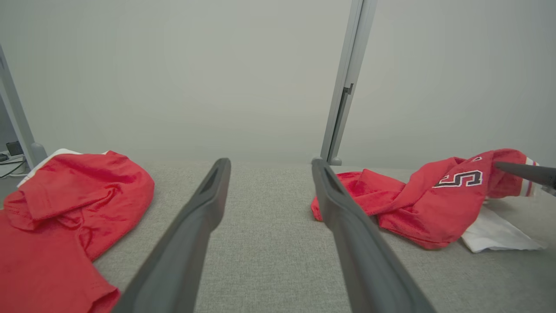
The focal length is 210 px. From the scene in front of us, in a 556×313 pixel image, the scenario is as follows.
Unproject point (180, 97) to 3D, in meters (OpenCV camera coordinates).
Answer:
(-0.306, -0.167, 0.662)

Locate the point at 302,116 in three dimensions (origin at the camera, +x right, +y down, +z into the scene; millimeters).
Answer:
(83, -112, 708)

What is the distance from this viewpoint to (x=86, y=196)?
260 mm

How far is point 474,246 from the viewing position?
27.1cm

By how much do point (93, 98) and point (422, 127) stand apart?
111.0 centimetres

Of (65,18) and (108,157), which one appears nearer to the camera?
(108,157)

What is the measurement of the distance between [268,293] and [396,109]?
715 millimetres

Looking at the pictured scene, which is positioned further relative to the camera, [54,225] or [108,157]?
[108,157]

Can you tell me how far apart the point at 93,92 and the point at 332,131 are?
2.570 feet

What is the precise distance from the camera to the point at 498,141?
776 millimetres

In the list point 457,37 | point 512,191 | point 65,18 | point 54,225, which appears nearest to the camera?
point 54,225

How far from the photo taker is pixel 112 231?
236 mm

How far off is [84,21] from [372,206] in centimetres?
84.2

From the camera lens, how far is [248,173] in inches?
15.86

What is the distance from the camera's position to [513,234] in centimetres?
30.0

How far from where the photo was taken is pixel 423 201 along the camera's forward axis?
0.957 feet

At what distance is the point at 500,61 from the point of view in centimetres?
64.9

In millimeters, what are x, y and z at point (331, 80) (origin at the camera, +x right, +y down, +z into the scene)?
(168, -218, 662)

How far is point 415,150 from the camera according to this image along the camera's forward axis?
787mm

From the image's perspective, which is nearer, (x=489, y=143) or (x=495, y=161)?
(x=495, y=161)

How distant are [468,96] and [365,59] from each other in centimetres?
39.6

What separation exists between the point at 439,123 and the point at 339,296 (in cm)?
78.0

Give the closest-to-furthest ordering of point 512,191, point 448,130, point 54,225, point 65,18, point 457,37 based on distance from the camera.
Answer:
point 54,225 < point 512,191 < point 65,18 < point 457,37 < point 448,130
